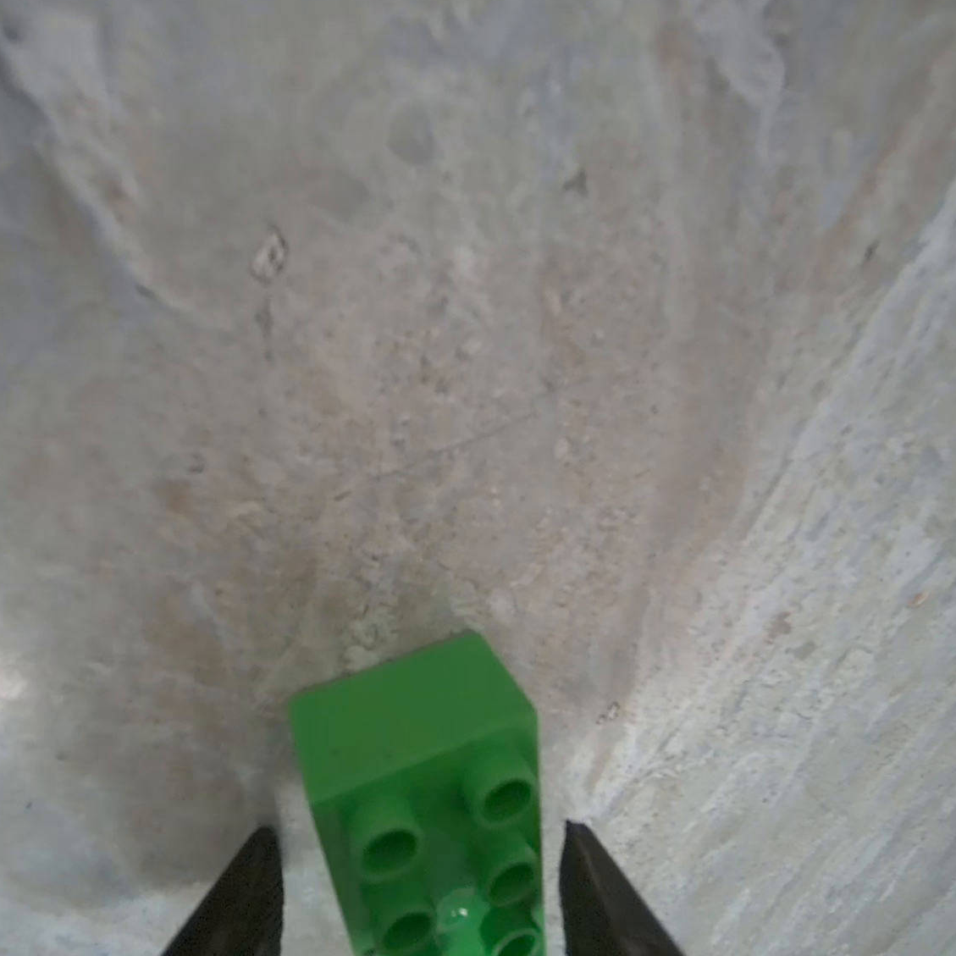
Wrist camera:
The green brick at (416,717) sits 3.1 cm from the gripper's fingertips.
